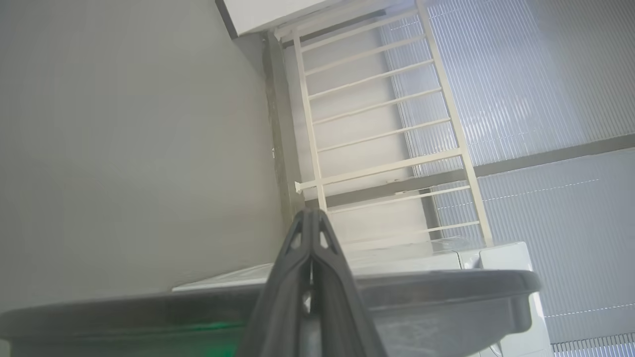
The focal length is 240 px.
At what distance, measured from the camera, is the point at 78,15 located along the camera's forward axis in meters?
0.512

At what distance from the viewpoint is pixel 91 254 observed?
17.31 inches

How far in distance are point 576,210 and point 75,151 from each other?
164.1 centimetres

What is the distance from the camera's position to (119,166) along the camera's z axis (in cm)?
52.9

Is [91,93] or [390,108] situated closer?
[91,93]

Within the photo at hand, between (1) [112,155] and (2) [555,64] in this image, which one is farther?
(2) [555,64]

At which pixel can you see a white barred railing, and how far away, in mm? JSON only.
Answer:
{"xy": [377, 123], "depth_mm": 1126}

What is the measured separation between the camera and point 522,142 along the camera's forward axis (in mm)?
1027

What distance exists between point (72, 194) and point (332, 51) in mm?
1224

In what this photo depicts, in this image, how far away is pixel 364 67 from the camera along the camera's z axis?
1220 mm

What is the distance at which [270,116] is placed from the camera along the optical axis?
50.18 inches

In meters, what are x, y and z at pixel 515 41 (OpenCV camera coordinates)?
(0.954, -0.629, 1.112)

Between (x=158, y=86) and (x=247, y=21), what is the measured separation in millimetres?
641

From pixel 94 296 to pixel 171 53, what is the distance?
70.1 cm

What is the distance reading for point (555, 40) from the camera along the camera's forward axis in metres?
1.090

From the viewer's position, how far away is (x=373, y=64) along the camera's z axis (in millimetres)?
1220

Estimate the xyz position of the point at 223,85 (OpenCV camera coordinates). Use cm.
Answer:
(-38.7, -36.0, 99.0)

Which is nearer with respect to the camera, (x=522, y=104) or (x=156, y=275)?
(x=156, y=275)
